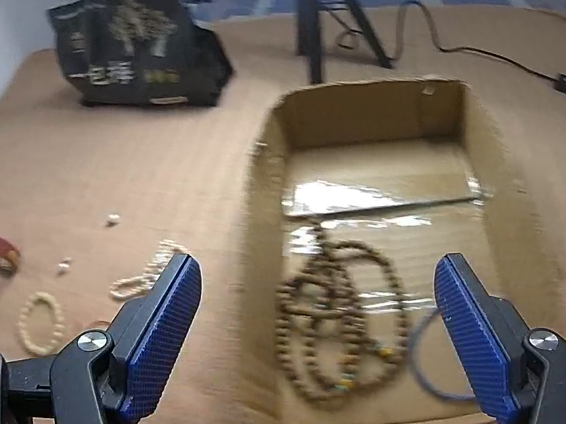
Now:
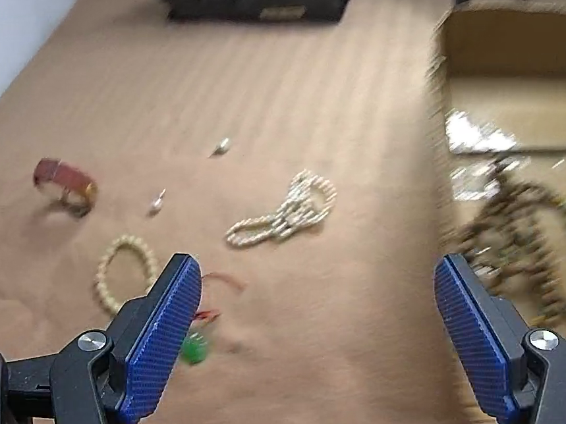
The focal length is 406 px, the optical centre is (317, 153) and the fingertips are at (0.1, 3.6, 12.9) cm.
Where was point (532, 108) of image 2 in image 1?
[369, 172]
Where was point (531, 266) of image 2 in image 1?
[342, 313]
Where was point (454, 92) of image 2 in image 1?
[296, 164]
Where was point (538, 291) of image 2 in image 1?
[347, 334]
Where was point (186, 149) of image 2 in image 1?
[87, 221]
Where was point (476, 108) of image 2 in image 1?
[314, 177]
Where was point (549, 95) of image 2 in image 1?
[388, 158]
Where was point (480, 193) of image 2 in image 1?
[305, 251]
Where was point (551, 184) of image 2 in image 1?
[370, 241]
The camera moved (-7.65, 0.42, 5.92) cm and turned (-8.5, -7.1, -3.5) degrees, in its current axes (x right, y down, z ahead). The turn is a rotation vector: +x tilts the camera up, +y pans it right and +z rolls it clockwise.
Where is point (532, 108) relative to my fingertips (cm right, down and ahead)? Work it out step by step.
Same point in image 1: (369, 172)
Lens distortion: too large to triangulate
Depth ≈ 27.1 cm
Right of the camera ≈ 15.9 cm
Down from the camera ≈ -3.3 cm
From the fingertips = (right, down, depth) − fingertips = (15.9, -3.3, 27.1) − (0.1, 3.6, 12.9) = (15.8, -6.9, 14.2) cm
Would the fingertips close on that exact spot? no
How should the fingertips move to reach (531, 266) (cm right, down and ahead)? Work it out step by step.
Same point in image 1: (342, 313)
Lens distortion: too large to triangulate
Depth ≈ 19.7 cm
Right of the camera ≈ 11.9 cm
Down from the camera ≈ 6.3 cm
From the fingertips = (right, down, depth) − fingertips = (11.9, 6.3, 19.7) − (0.1, 3.6, 12.9) = (11.8, 2.7, 6.8) cm
Would the fingertips close on that exact spot? no
